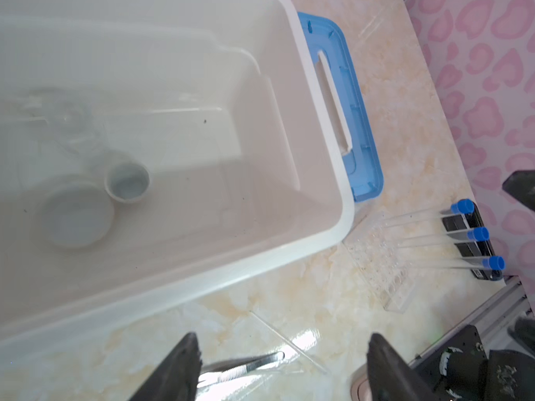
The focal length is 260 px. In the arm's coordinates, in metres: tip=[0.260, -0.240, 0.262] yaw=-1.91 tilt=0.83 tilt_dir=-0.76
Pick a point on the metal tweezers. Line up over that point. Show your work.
Metal tweezers: pixel (222, 371)
Spot straight below the gripper: (190, 299)
Offset right in the picture ≈ 0.044 m
Offset up in the picture ≈ -0.079 m
Picture right, in the arm's axes = (cos(yaw), sin(yaw)) = (cos(-1.91), sin(-1.91)) = (-0.333, -0.943)
Picture up, in the arm's axes = (-sin(yaw), cos(yaw)) = (0.943, -0.333)
Move = offset right * picture right + offset up * picture up = 0.044 * (-0.333, -0.943) + (-0.079) * (0.943, -0.333) = (-0.089, -0.015) m
Target = tip + move = (0.260, -0.240) + (-0.089, -0.015) = (0.171, -0.255) m
Length of the move = sqrt((-0.089)^2 + (-0.015)^2) = 0.090 m
Lined up already (within 0.02 m)? 0.090 >= 0.02, so no
